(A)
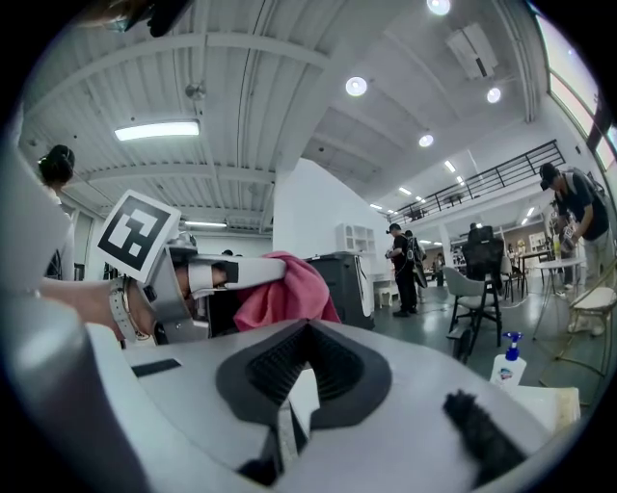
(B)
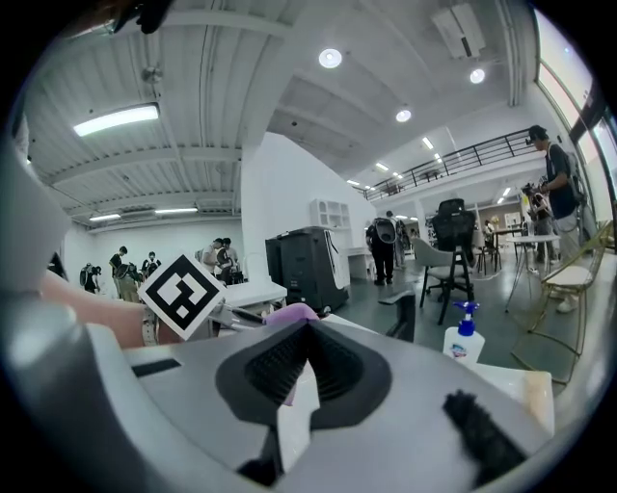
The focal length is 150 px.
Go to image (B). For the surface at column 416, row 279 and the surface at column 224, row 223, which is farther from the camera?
Farther: the surface at column 224, row 223
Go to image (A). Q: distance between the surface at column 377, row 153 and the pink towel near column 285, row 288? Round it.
Around 7.5 metres, point to point.
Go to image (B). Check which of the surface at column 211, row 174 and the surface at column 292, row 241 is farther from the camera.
That's the surface at column 211, row 174.
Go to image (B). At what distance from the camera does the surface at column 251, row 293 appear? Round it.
I'd say 1.1 metres.
